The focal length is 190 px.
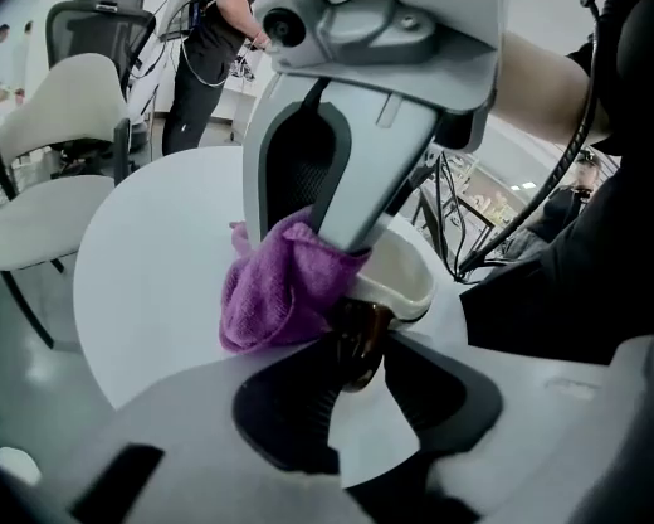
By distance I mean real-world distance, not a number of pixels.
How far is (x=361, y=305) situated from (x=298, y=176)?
0.083m

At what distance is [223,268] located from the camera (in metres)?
0.154

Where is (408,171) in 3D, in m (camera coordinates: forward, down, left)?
(0.070, -0.038, -0.034)

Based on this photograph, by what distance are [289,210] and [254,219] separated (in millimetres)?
23

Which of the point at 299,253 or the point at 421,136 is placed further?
the point at 299,253

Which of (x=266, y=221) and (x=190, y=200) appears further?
(x=190, y=200)

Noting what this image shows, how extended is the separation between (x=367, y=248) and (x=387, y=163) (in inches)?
1.76

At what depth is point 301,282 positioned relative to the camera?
9.9cm

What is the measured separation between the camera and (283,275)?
9.5 cm

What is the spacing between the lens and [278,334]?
100 millimetres

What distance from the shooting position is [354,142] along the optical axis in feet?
0.250

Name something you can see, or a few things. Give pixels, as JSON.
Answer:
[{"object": "round white table", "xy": [151, 262]}]

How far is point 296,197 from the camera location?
11.0 centimetres

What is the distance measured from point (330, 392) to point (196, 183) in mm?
260

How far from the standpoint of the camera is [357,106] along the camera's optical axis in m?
0.070

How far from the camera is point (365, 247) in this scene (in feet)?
0.313

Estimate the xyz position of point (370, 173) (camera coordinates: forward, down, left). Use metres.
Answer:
(0.076, -0.039, -0.019)

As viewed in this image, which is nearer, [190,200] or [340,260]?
[340,260]
